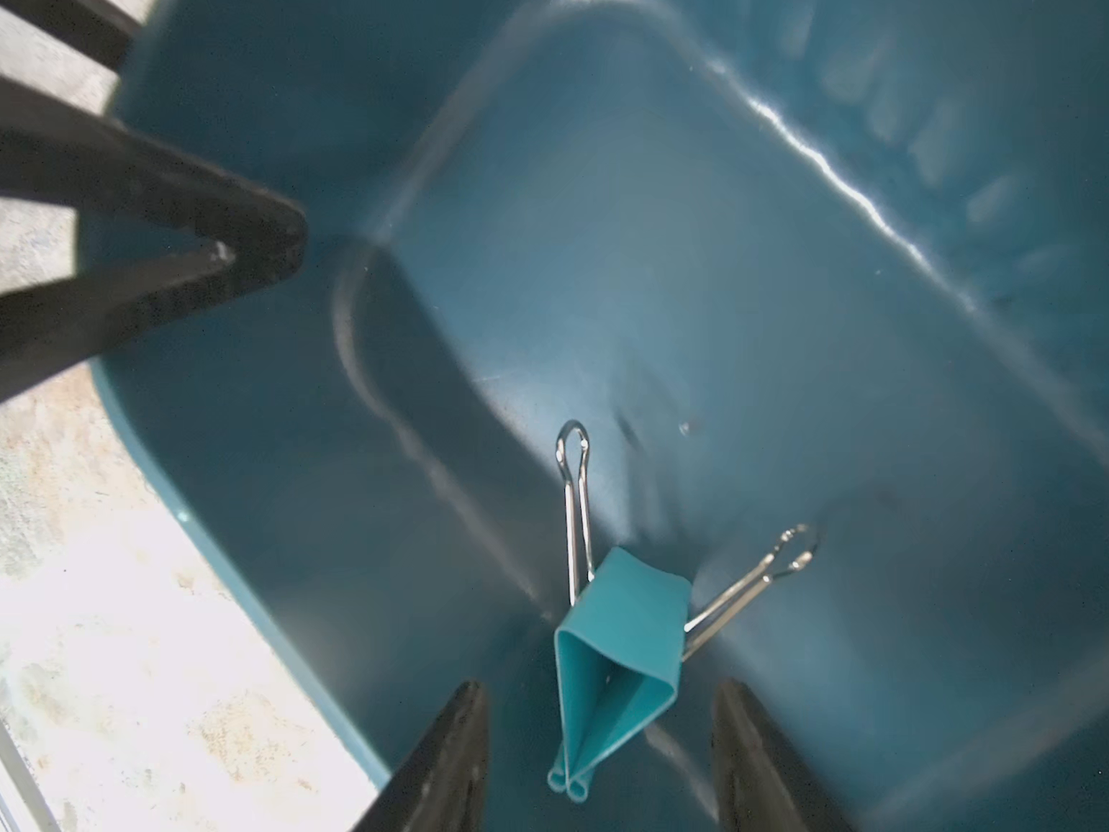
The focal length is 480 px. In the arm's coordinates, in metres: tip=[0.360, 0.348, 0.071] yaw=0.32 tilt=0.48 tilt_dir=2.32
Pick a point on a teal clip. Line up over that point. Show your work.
Teal clip: pixel (622, 605)
Spot straight below the gripper: (638, 606)
Offset right in the picture ~ 0.000 m
Offset up in the picture ~ 0.009 m
Picture right, in the arm's axes = (cos(yaw), sin(yaw)) = (cos(0.32), sin(0.32)) = (0.949, 0.315)
Picture up, in the arm's axes = (-sin(yaw), cos(yaw)) = (-0.315, 0.949)
Move = offset right * picture right + offset up * picture up = 0.000 * (0.949, 0.315) + 0.009 * (-0.315, 0.949) = (-0.003, 0.009) m
Target = tip + move = (0.360, 0.348) + (-0.003, 0.009) = (0.357, 0.357) m
Length of the move = sqrt((-0.003)**2 + 0.009**2) = 0.009 m
Lined up before the move (within 0.02 m)? 0.009 < 0.02, so yes
